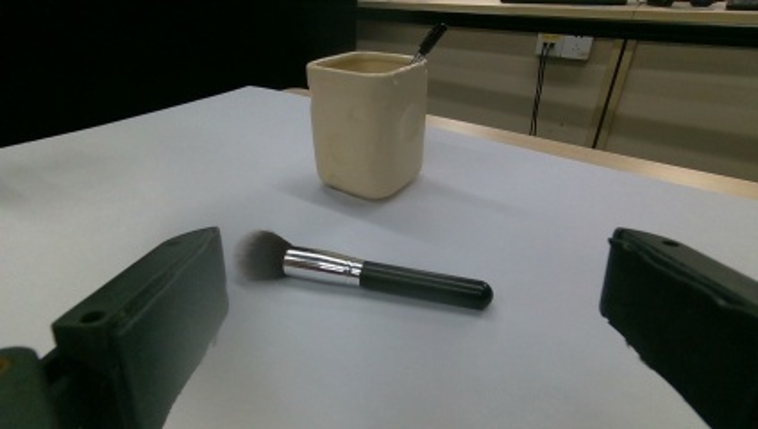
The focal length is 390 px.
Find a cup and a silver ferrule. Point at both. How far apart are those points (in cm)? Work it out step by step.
Cup: pixel (367, 84), depth: about 28.5 cm
Silver ferrule: pixel (311, 263), depth: about 24.9 cm
Offset in the image plane: about 13.1 cm
Depth offset = 28.5 - 24.9 = 3.6 cm
Distance = sqrt(offset in the image plane^2 + depth offset^2) = sqrt(13.1^2 + 3.6^2) = 13.6 cm
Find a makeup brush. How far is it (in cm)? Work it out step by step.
Position in the image: (269, 258)
Edges: (238, 252), (487, 285)
Span in pixels = sqrt((487 - 238)^2 + (285 - 252)^2) = 251 px
Real span: about 16.5 cm
Depth = focal length * real span / span in pixels = 390 * 16.5 / 251 = 25.6 cm
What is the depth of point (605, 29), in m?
0.918
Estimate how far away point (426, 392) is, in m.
0.190
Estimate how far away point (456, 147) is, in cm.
44.2
